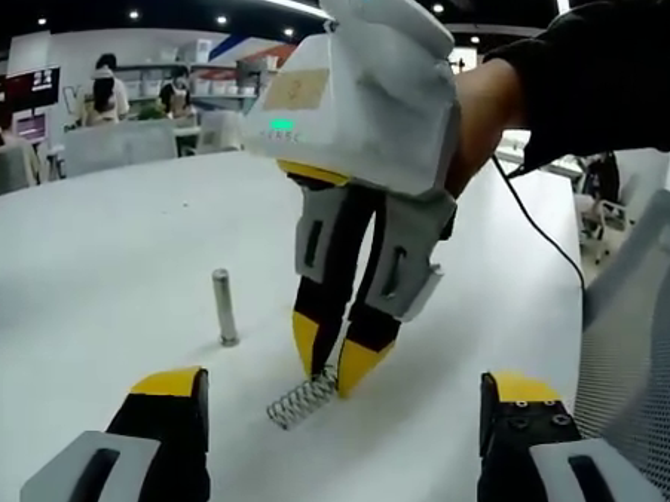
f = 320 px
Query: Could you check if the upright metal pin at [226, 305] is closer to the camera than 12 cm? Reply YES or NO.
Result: NO
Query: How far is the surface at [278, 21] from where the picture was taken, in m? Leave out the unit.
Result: 3.846
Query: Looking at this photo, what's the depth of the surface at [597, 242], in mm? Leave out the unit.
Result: 2643
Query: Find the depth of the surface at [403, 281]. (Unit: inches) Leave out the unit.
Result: 5.8
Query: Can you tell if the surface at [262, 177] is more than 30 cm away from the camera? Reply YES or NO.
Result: YES
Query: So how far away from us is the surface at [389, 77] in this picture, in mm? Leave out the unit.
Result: 81
